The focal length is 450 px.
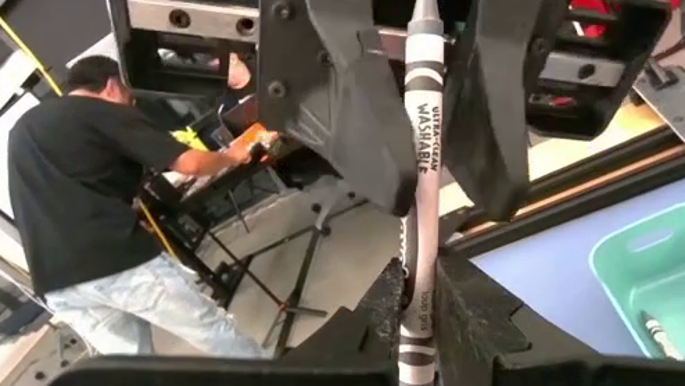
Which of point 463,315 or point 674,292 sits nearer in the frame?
point 463,315

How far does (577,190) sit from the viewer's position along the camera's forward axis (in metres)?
0.483

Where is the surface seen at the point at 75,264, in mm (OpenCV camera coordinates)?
(-772, 207, 1320)

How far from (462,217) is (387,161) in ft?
1.631

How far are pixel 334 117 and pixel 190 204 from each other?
2165mm

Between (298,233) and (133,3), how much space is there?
2.927m

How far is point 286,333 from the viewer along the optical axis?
2.195 m

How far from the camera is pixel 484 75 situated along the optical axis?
10.8 cm

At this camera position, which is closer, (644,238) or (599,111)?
(599,111)

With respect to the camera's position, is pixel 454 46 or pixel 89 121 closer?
pixel 454 46

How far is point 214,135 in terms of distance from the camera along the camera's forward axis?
248.8 centimetres

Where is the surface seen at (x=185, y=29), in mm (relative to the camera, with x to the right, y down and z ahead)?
(-52, -55, 152)

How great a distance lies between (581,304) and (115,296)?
134.9 centimetres

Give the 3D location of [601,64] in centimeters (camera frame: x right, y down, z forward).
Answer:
(9.5, -4.7, 16.1)

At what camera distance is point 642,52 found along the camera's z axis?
0.510 feet

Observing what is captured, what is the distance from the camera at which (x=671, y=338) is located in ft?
1.056

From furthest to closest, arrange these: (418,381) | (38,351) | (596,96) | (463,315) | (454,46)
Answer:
(38,351) → (596,96) → (454,46) → (418,381) → (463,315)

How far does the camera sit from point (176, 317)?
1431 mm

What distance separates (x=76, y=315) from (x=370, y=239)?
1423 mm

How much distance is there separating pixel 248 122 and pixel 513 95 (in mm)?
2384

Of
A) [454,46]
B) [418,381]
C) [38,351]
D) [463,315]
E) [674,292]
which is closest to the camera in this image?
[463,315]

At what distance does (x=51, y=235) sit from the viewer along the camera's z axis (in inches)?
51.00

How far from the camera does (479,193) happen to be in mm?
105
